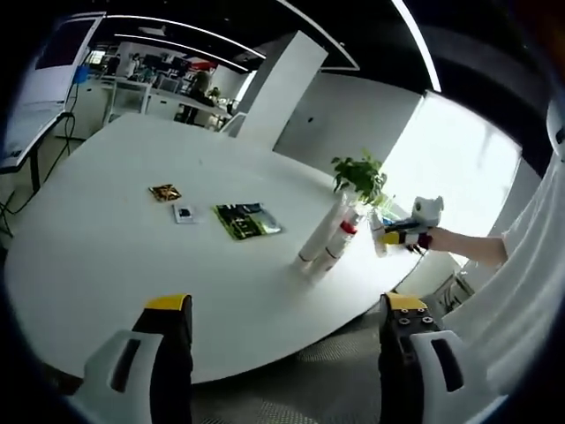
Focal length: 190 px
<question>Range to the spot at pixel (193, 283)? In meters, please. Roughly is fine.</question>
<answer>0.2</answer>
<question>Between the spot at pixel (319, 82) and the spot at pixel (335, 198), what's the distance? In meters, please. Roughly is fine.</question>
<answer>3.4</answer>
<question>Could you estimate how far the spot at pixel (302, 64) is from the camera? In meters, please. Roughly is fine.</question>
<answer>2.3</answer>
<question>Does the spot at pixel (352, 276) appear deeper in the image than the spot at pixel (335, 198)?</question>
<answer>no</answer>
